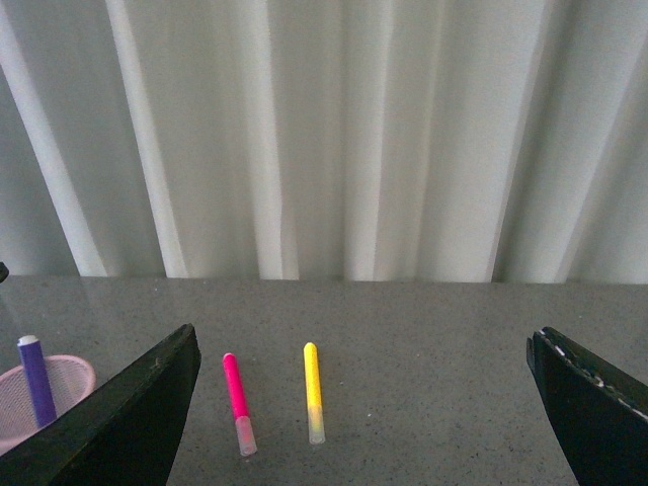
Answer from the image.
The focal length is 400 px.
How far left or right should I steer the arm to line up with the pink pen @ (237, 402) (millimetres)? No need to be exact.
About 100 millimetres to the left, I think.
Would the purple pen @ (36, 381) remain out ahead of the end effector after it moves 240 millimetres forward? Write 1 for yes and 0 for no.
0
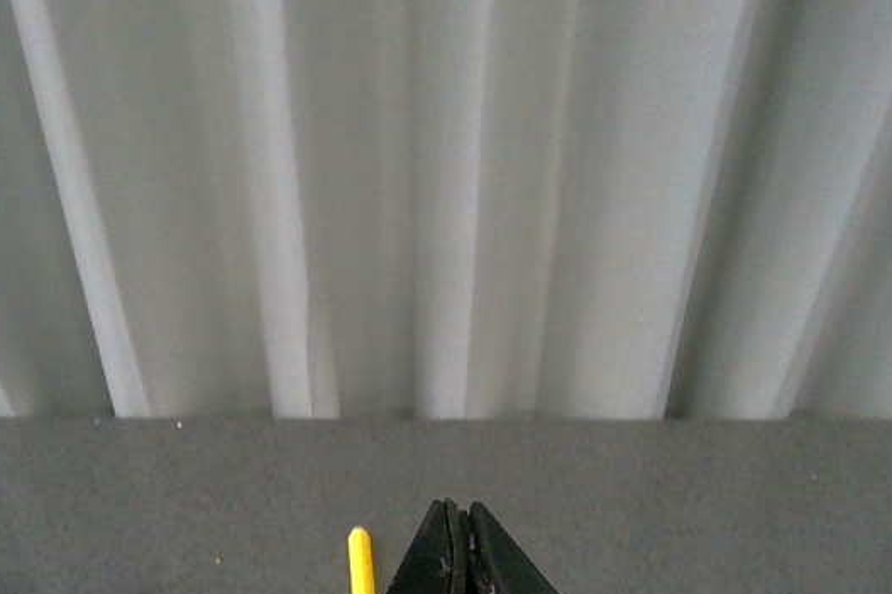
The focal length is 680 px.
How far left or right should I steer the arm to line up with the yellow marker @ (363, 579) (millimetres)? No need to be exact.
About 25 millimetres to the left, I think.
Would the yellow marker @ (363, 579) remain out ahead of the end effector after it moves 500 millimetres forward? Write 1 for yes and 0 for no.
0
